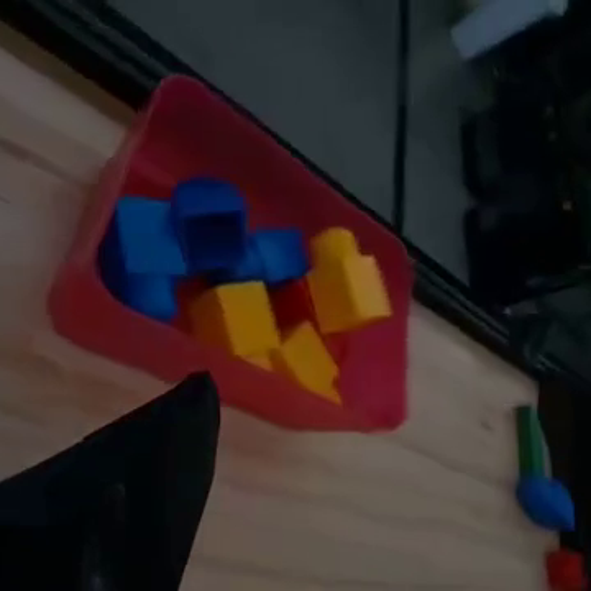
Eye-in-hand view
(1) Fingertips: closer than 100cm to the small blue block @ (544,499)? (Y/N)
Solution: Y
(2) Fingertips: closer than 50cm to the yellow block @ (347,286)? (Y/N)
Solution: Y
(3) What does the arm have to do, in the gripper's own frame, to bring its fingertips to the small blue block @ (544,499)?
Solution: right 17.8cm, down 28.4cm, forward 29.9cm
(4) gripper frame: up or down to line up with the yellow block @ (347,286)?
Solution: down
